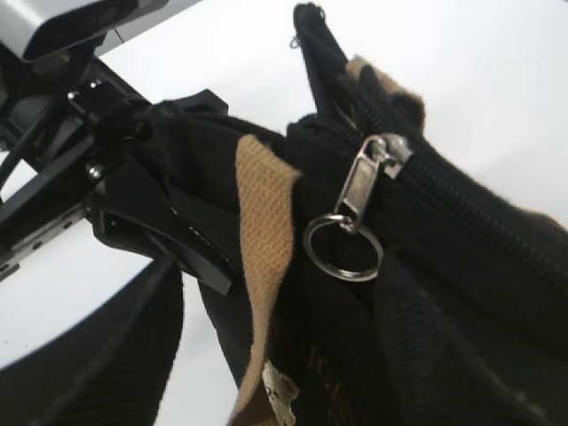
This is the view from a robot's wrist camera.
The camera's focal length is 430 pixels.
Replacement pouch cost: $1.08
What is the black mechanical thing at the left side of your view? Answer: It looks like part of a robotic gripper.
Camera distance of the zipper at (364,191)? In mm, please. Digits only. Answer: 107
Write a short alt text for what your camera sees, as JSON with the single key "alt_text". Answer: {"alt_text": "A black and tan fabric item with a zipper and a metal ring, next to a black mechanical gripper over a white surface."}
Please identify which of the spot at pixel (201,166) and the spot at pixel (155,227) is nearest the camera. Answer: spot at pixel (201,166)
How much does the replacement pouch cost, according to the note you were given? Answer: The replacement pouch costs $1.08.
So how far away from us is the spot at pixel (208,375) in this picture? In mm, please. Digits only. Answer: 293
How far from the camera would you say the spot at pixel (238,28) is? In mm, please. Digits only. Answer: 529
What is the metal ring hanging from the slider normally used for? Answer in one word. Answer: Pulling
